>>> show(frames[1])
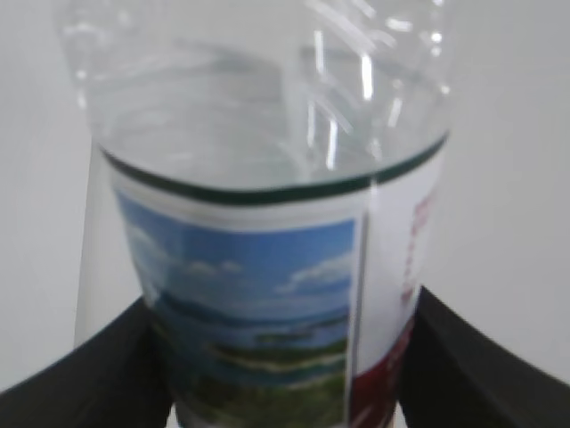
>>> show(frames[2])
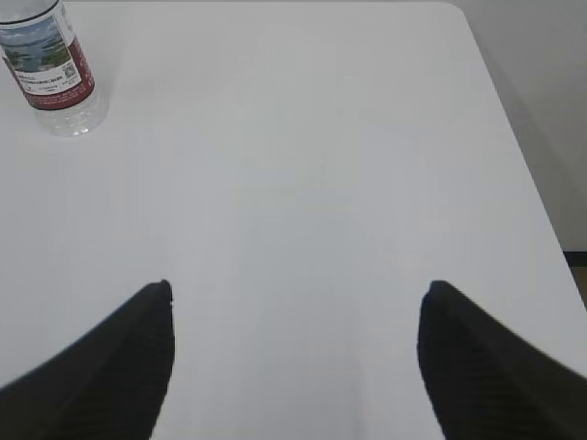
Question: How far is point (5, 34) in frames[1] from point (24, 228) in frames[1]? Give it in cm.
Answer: around 15.5 cm

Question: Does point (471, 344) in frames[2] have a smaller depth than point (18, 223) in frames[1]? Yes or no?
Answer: yes

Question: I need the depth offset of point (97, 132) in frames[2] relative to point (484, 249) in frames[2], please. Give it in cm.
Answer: around 8.2 cm

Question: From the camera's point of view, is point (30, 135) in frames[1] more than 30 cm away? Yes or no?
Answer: yes

